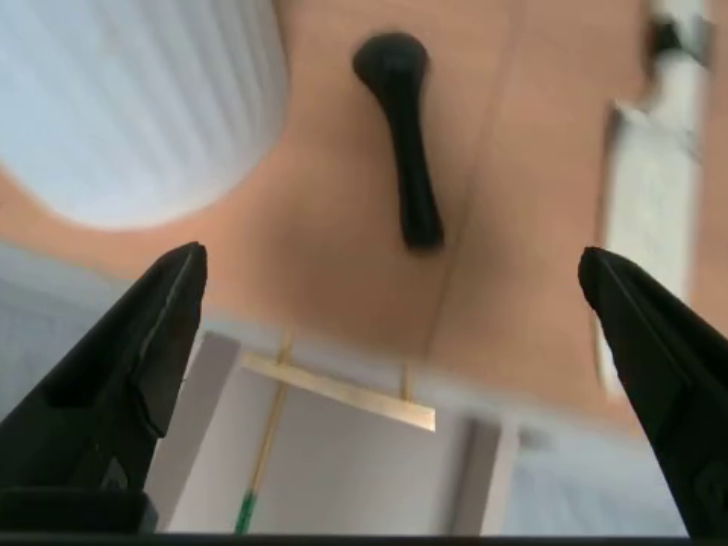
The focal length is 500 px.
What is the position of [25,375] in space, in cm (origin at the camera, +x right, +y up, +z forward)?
(-70.5, -21.3, 102.0)

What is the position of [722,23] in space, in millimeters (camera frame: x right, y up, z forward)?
(250, 174, 346)

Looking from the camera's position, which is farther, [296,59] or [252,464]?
[252,464]

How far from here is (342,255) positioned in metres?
0.266

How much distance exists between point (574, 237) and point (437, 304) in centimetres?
8.6

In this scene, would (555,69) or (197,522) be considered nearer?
(555,69)

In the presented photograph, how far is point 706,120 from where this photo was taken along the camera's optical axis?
1.012 feet

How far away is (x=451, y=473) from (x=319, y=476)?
0.524 feet

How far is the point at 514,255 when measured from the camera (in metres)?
0.268

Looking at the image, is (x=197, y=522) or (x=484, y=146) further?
(x=197, y=522)

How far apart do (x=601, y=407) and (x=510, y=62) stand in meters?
0.224

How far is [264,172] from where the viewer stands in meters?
0.282

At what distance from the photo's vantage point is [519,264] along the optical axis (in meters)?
0.266

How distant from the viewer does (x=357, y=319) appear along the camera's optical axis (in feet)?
0.834

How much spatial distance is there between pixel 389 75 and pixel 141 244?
170 millimetres

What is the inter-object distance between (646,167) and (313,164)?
0.619 feet

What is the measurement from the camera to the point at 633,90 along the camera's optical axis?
0.316 meters

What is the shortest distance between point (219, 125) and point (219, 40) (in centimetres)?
4.1

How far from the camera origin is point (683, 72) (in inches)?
12.25

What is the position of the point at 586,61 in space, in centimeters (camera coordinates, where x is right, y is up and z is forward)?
(14.8, 14.1, 32.9)

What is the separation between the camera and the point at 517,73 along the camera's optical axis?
1.062 ft
